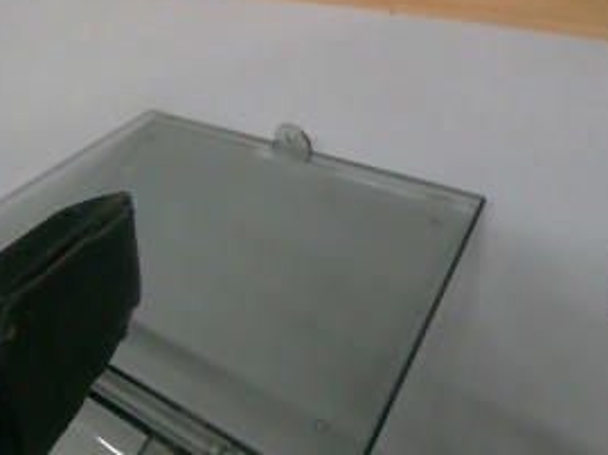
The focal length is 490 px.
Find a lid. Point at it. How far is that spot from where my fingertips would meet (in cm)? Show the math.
Where the fingertips would meet: at (364, 212), depth ~ 11.2 cm
Lid: at (300, 244), depth ~ 19.9 cm
Forward = object depth - fingertip depth = 19.9 - 11.2 = 8.7 cm
Right of the fingertips ~ -1.9 cm
Down from the fingertips ~ 1.8 cm
Straight-line distance = sqrt(forward**2 + right**2 + down**2) = sqrt(8.7**2 + (-1.9)**2 + 1.8**2) = 9.1 cm
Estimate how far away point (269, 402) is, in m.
0.164
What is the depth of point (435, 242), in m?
0.188
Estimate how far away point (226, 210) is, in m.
0.218
